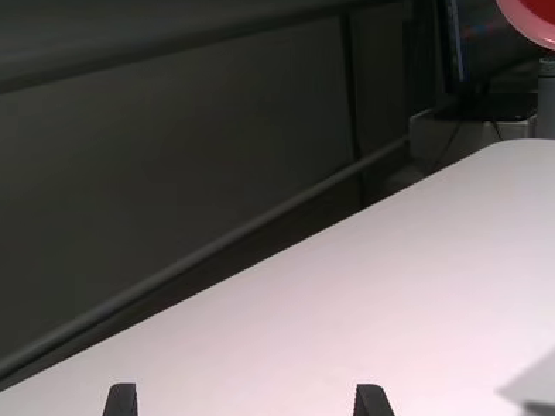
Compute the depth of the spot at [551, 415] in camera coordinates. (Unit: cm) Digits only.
32.9
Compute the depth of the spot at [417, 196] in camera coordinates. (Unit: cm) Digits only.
69.8
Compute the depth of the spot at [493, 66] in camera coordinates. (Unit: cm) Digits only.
121.3
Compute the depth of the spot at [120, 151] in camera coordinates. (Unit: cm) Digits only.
98.4
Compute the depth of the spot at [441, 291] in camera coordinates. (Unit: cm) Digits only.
47.7
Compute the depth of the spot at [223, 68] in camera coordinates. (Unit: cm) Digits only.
117.0
